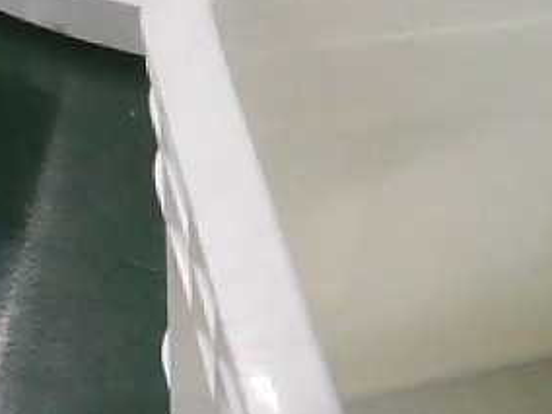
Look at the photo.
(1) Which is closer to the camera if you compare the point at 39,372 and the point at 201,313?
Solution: point at 201,313
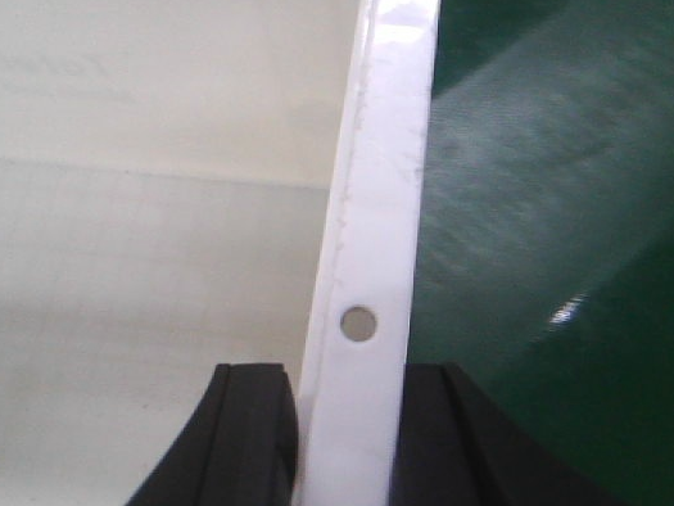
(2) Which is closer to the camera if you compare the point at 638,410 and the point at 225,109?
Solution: point at 225,109
